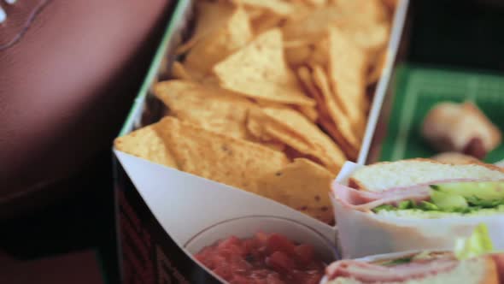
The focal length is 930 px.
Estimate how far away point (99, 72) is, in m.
0.44
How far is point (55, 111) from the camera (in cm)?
42.9
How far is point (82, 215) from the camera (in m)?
0.52
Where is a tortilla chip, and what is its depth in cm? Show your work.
Position in the image: (219, 154)
Endpoints: (154, 127), (278, 169)
Apparent span = sqrt((278 - 154)^2 + (169 - 127)^2) = 131 px
True span ≈ 6.1 cm
Depth = focal length * true span / apparent span = 930 * 6.1 / 131 = 43.3 cm
